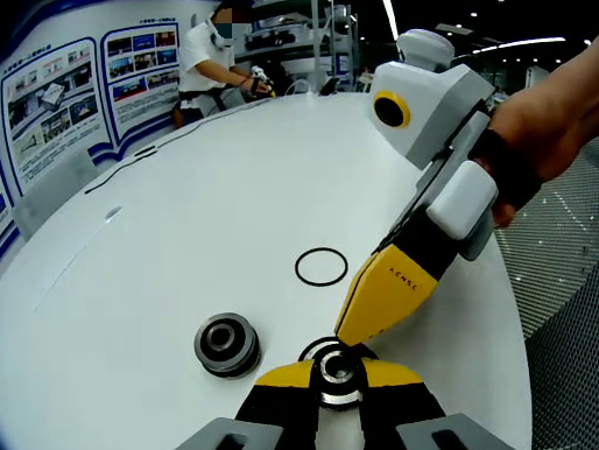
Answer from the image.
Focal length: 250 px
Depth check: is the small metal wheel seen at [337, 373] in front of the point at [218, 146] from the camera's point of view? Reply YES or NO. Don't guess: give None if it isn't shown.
YES
